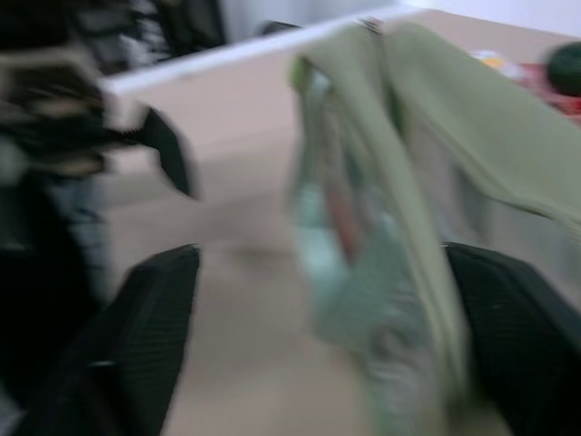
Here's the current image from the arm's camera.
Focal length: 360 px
whats closer to the camera the pouch seen at (398, 182) or the spot at pixel (543, 293)
the spot at pixel (543, 293)
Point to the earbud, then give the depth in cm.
can't see any earbud
Of the spot at pixel (378, 141) and the spot at pixel (507, 259), which sits deeper in the scene?
the spot at pixel (378, 141)
